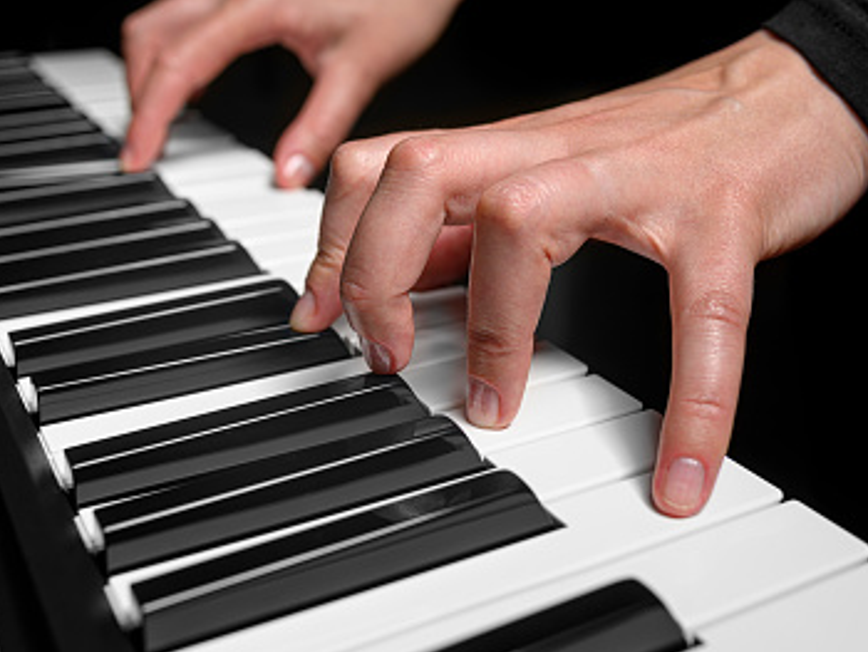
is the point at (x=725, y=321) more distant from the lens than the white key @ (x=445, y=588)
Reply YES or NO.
YES.
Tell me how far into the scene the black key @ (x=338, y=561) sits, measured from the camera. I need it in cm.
33.6 cm.
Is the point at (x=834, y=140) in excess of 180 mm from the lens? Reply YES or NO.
YES.
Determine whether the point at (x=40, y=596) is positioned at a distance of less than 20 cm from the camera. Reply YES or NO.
NO.
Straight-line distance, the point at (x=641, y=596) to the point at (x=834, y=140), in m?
0.161 m.
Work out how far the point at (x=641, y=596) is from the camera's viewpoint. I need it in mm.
328 mm.
